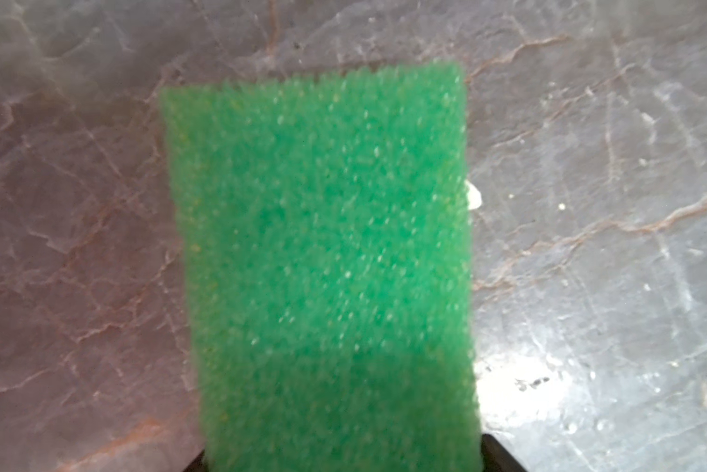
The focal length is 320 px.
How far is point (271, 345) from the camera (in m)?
0.091
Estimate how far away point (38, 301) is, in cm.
9.5
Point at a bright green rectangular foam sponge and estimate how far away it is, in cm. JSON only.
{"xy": [318, 172], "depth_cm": 8.7}
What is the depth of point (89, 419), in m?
0.098
